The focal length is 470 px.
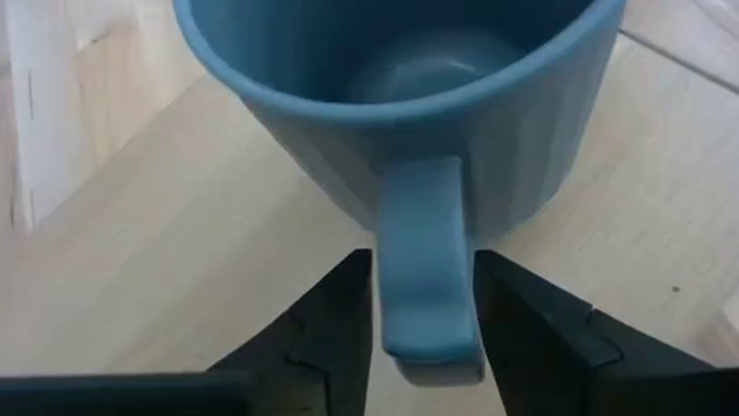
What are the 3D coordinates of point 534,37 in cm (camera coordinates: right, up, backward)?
(4.7, 4.8, -13.0)

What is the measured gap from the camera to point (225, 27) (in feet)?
0.307

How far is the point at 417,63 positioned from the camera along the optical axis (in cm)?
14.7

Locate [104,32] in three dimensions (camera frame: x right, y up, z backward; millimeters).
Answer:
(-168, 111, -303)

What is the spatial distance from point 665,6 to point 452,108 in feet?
0.685

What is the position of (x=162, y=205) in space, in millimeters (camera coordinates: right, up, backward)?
(-79, 1, -186)

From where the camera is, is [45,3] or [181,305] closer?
[181,305]

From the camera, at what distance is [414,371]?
7.5 cm

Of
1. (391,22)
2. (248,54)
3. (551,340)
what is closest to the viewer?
(551,340)

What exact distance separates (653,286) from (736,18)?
150mm

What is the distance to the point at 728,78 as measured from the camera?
191mm

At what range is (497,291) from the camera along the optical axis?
0.092 m

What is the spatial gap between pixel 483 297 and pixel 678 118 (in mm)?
100

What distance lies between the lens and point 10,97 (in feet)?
0.992

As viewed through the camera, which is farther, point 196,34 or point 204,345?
point 204,345

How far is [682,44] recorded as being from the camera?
0.201 meters

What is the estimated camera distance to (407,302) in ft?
0.238

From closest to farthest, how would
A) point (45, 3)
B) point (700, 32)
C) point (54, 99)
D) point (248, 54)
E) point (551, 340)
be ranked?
point (551, 340) < point (248, 54) < point (700, 32) < point (54, 99) < point (45, 3)

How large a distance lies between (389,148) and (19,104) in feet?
1.048

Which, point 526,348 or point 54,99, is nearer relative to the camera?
point 526,348

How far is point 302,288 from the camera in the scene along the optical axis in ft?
0.523

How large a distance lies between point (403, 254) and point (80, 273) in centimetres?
15.9

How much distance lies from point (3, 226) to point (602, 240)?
0.968 ft
